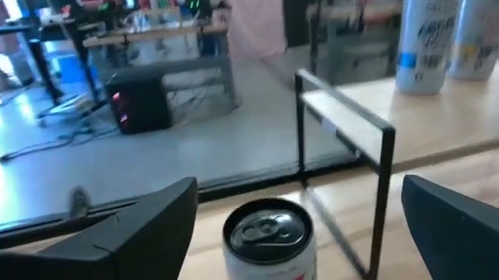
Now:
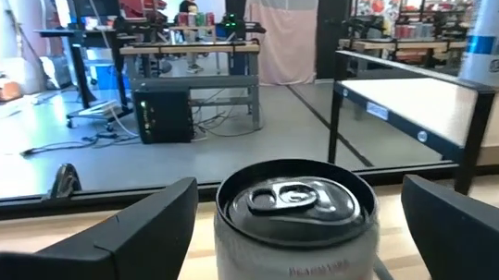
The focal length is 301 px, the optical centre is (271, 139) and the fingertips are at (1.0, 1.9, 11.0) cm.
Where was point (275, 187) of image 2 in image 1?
[256, 222]
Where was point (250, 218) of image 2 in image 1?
[243, 247]
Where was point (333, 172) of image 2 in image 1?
[289, 205]
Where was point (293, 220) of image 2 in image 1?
[267, 245]
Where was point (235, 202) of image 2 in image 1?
[233, 236]
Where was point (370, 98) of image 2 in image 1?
[324, 116]
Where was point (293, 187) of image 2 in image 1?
[266, 221]
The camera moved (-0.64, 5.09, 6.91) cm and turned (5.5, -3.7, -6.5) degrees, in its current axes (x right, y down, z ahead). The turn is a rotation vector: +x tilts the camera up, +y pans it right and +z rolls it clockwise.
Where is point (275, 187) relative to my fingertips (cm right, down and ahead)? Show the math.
Match in image 1: (256, 222)
Lens distortion: small
Corrected for the turn = (256, 222) rotated by (-5.5, 3.7, 6.5) degrees = (264, 253)
Shift in y = 253 − 187 = 66 px
Pixels from centre = 253 − 139 = 114 px
Depth = (focal length × move down − pixels from centre × move ahead) ÷ shift = (301 × 5.09 − 114 × 6.91) ÷ 66 = (1532.09 − 787.74) ÷ 66 = 744.35 ÷ 66 = 11.3 cm
Right of the camera = (x − centre x) × depth ÷ focal length = (275 − 271) × 11.3 ÷ 301 = 0.2 cm
Down from the camera = (y − centre y) × depth ÷ focal length = (187 − 139) × 11.3 ÷ 301 = 1.8 cm
Offset = (right, down, depth) − fingertips = (0.2, 1.8, 11.3) − (1.0, 1.9, 11.0) = (-0.8, -0.1, 0.3) cm
Would closing now pinch that exact spot? yes
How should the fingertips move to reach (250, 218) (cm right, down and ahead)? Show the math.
Match in image 1: (243, 247)
Lens distortion: small
Corrected for the turn = (243, 247) rotated by (-5.5, 3.7, 6.5) degrees = (248, 277)
Shift in y = 277 − 218 = 59 px
Pixels from centre = 277 − 139 = 138 px
Depth = (focal length × move down − pixels from centre × move ahead) ÷ shift = (301 × 5.09 − 138 × 6.91) ÷ 59 = (1532.09 − 953.58) ÷ 59 = 578.51 ÷ 59 = 9.8 cm
Right of the camera = (x − centre x) × depth ÷ focal length = (250 − 271) × 9.8 ÷ 301 = -0.7 cm
Down from the camera = (y − centre y) × depth ÷ focal length = (218 − 139) × 9.8 ÷ 301 = 2.6 cm
Offset = (right, down, depth) − fingertips = (-0.7, 2.6, 9.8) − (1.0, 1.9, 11.0) = (-1.7, 0.7, -1.2) cm
Would closing now pinch that exact spot? yes
